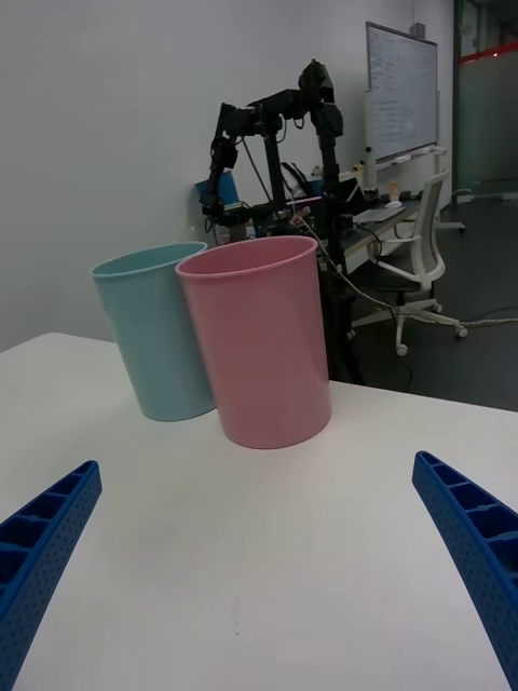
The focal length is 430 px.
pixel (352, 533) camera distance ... 0.38m
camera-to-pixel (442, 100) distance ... 5.15m
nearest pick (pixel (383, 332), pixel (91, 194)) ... Pixel (91, 194)
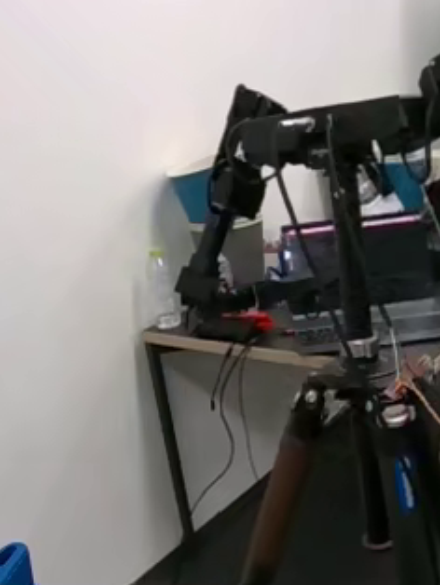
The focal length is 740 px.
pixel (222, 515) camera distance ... 2.23m
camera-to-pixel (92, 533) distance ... 1.84m
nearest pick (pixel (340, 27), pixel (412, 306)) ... Pixel (412, 306)
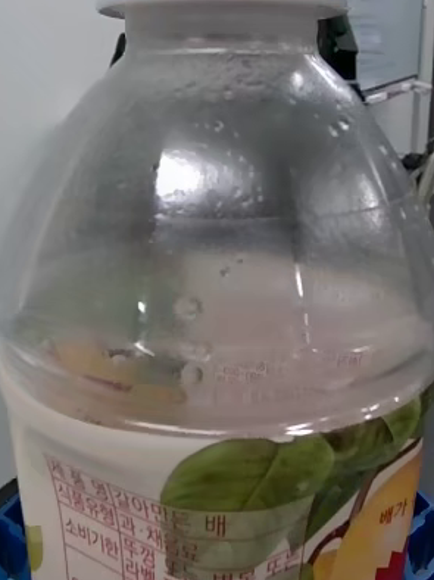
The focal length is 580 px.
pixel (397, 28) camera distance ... 3.65m
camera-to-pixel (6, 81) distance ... 1.55m
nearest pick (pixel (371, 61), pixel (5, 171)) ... Pixel (5, 171)
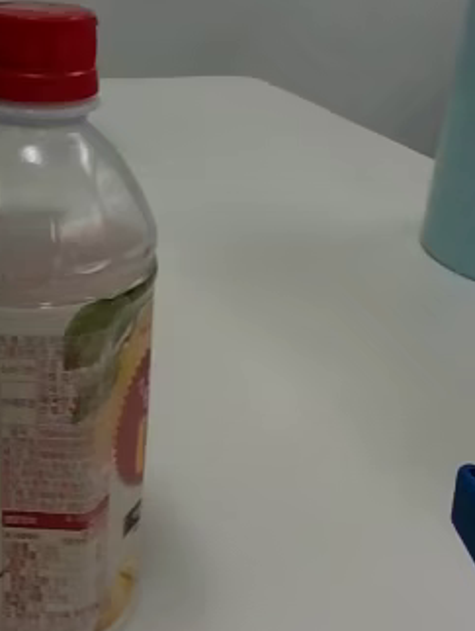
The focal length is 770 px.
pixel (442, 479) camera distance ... 0.37m
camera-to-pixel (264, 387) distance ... 0.42m
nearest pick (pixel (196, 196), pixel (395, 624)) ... Pixel (395, 624)
